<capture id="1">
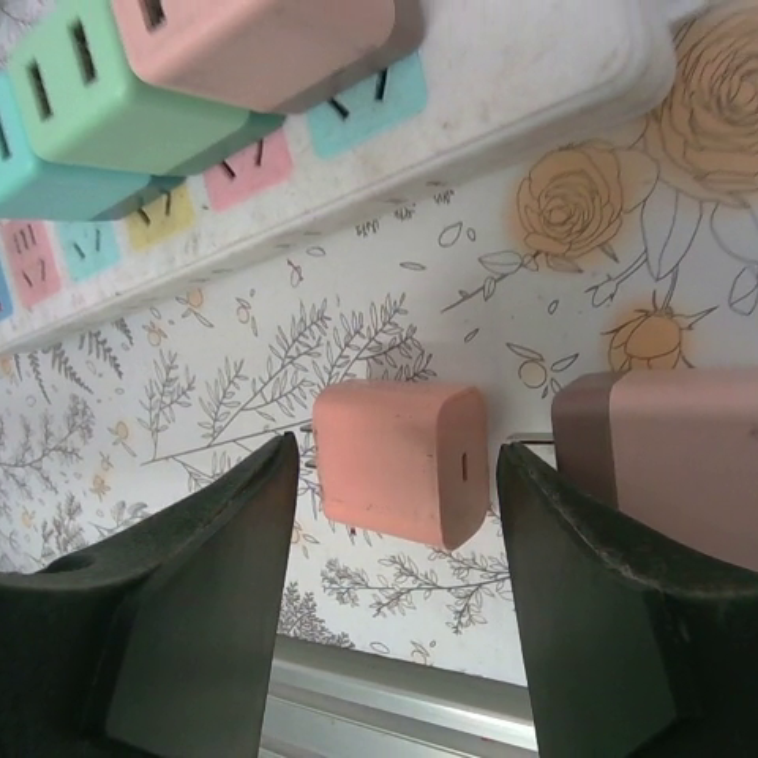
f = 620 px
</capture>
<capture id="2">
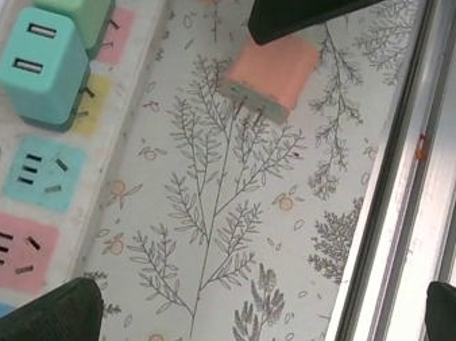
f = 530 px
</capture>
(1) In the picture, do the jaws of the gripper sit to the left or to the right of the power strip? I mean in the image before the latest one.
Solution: left
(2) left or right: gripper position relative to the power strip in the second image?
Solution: right
